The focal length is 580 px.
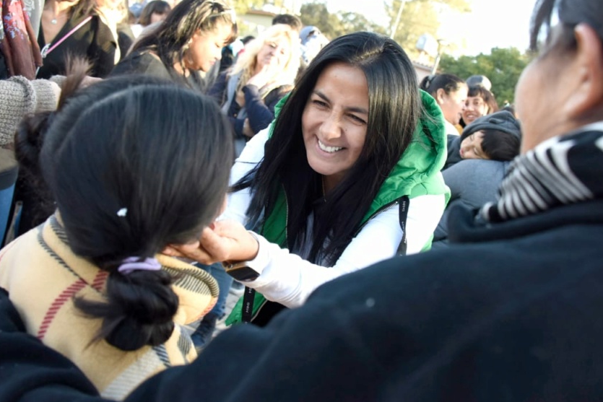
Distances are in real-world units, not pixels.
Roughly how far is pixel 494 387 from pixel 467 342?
2.2 inches

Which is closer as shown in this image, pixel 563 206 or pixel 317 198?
pixel 563 206

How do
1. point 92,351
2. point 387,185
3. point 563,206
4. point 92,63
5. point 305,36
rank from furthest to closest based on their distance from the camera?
point 305,36
point 92,63
point 387,185
point 92,351
point 563,206

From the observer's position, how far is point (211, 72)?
5011 mm

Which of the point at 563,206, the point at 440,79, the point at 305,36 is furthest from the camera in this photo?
the point at 305,36

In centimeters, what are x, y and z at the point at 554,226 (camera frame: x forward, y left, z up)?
(75, -33, -3)

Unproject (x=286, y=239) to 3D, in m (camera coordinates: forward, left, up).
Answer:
(2.24, 0.06, -0.15)

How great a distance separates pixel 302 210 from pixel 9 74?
1233 mm

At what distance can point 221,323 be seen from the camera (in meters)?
4.17

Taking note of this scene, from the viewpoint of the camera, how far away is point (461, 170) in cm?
334

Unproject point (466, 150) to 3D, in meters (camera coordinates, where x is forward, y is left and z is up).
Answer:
(3.72, -1.06, 0.33)

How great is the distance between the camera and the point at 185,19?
3235 mm

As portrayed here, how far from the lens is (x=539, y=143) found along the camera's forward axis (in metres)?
0.91

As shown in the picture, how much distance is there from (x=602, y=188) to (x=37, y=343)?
0.93 metres

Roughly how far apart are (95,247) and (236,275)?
717mm

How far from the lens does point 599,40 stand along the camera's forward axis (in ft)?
2.62

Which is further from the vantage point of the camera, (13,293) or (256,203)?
(256,203)

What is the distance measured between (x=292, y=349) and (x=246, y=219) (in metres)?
1.57

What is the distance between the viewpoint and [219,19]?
3.36m

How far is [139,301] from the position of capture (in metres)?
1.01

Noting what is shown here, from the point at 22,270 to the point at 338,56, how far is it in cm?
141

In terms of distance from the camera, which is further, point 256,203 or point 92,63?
point 92,63

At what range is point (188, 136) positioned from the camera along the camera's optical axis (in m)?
1.06
